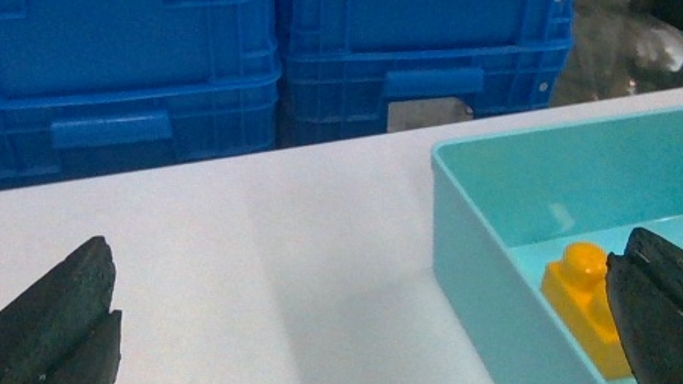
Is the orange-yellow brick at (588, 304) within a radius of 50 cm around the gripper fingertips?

yes

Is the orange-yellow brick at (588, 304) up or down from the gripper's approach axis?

down

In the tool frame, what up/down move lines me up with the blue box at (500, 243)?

14.6 cm down

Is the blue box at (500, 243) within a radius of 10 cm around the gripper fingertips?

no

